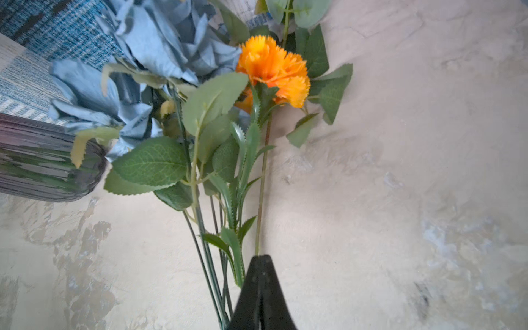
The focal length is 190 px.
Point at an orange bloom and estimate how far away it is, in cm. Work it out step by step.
Pixel: (274, 66)
Endpoints: (242, 50), (309, 92)
Size in pixels = sqrt((309 - 242)^2 + (92 - 50)^2) = 79 px
Physical size: about 6.2 cm
Depth = focal length * physical size / size in pixels = 190 * 6.2 / 79 = 14.9 cm
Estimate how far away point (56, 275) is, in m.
0.273
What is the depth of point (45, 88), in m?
0.313
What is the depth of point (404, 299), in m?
0.131
